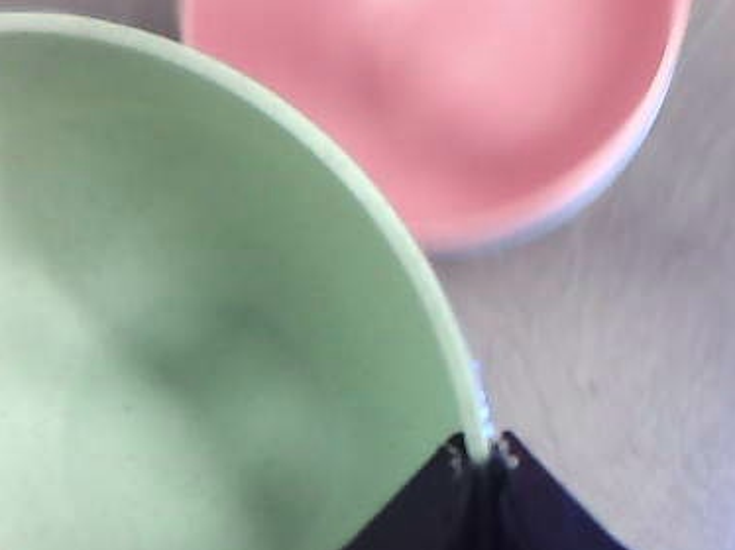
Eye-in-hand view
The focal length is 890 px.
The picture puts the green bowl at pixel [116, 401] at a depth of 182 mm.
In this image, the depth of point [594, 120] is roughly 309 mm.
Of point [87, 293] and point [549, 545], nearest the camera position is point [549, 545].
